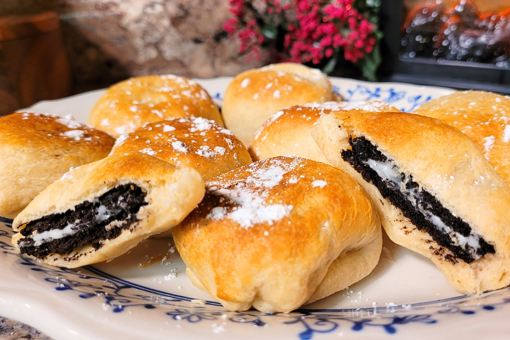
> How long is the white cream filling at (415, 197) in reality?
41 millimetres
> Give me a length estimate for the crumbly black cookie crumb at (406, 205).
49 millimetres
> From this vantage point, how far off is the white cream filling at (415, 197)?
150 millimetres
